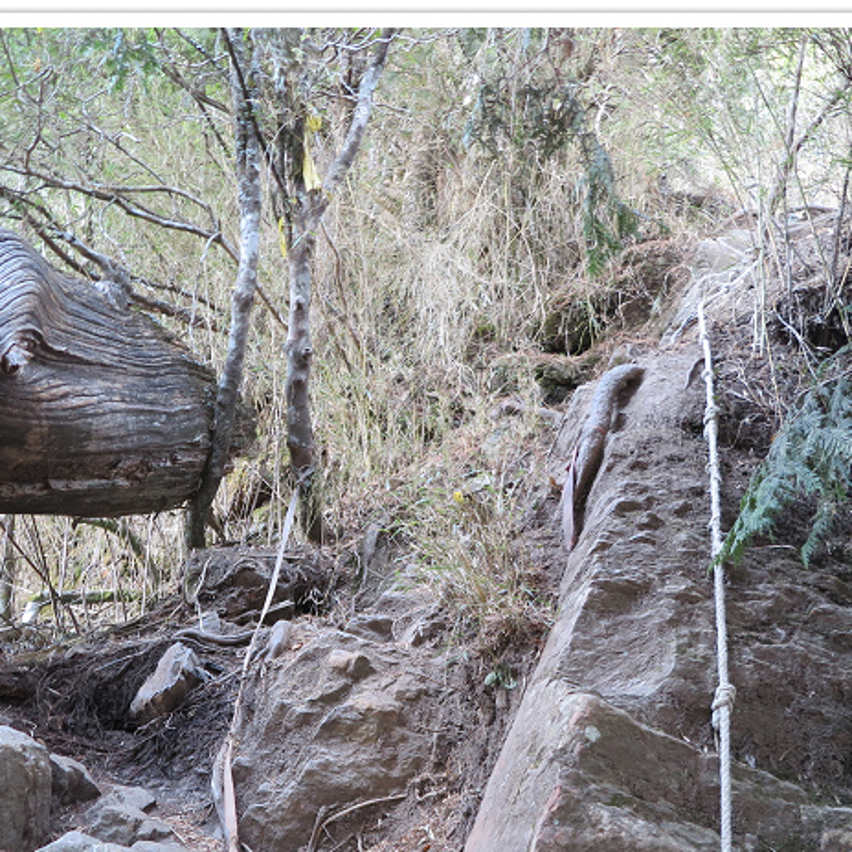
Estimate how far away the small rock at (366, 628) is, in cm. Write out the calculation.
Edge pixels: (345, 626), (393, 636)
Physical size ≈ 14.5 cm
Size in the image = √((393 - 345)² + (636 - 626)²) = 49 px
Focal length ≈ 1000 px
Distance = focal length · physical size / size in the image = 1000 · 14.5 / 49 = 295.9 cm
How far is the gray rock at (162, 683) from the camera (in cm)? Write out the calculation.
Edge pixels: (129, 721), (196, 654)
Physical size ≈ 27.2 cm
Size in the image = √((196 - 129)² + (721 - 654)²) = 95 px
Distance = focal length · physical size / size in the image = 1000 · 27.2 / 95 = 286.3 cm
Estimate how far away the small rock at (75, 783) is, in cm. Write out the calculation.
Edge pixels: (51, 793), (101, 793)
Physical size ≈ 11.8 cm
Size in the image = 101 - 51 = 50 px
Distance = focal length · physical size / size in the image = 1000 · 11.8 / 50 = 236.0 cm
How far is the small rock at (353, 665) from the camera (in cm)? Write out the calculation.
Edge pixels: (327, 661), (373, 669)
Physical size ≈ 12.1 cm
Size in the image = √((373 - 327)² + (669 - 661)²) = 47 px
Distance = focal length · physical size / size in the image = 1000 · 12.1 / 47 = 257.4 cm
